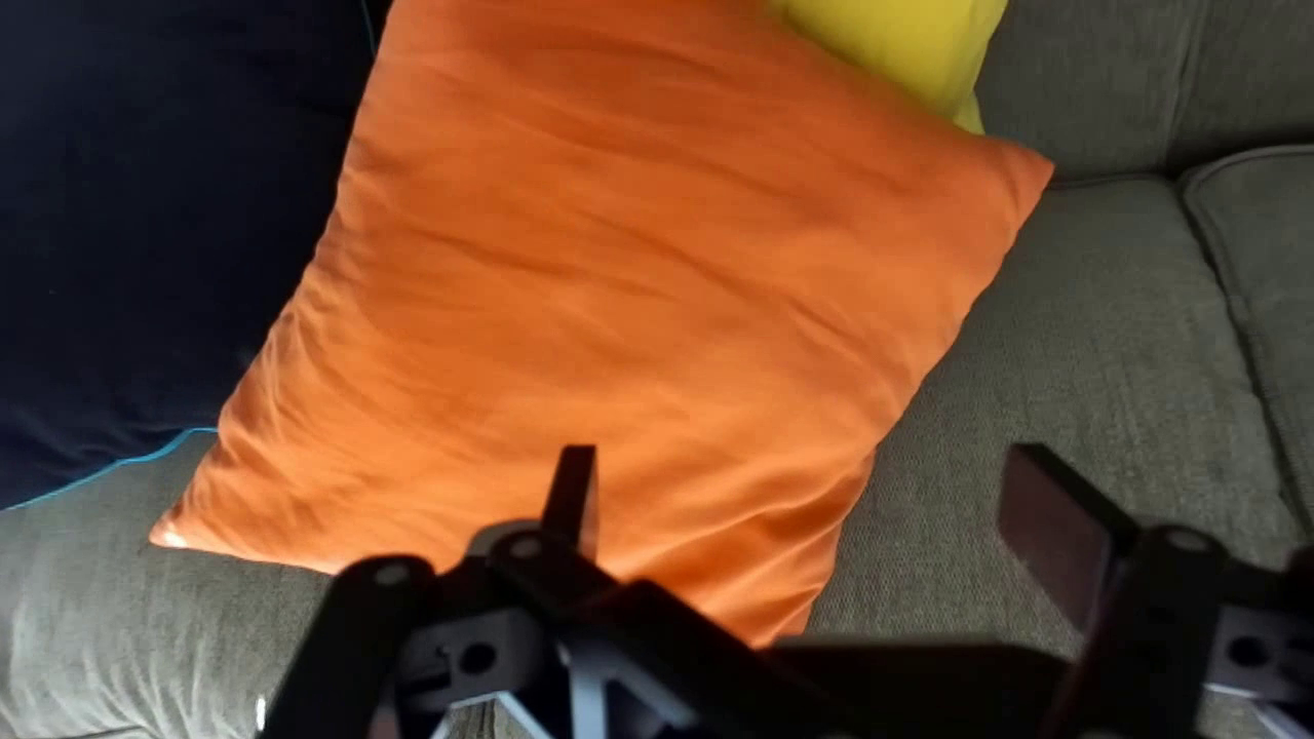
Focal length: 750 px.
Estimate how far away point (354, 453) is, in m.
0.365
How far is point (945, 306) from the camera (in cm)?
39.7
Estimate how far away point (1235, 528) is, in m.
0.501
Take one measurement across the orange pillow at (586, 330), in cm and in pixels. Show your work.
Real size ≈ 32.2 cm
Edge pixels: (332, 215), (871, 461)
Size in pixels = √((871 − 332)² + (461 − 215)²) = 592 px
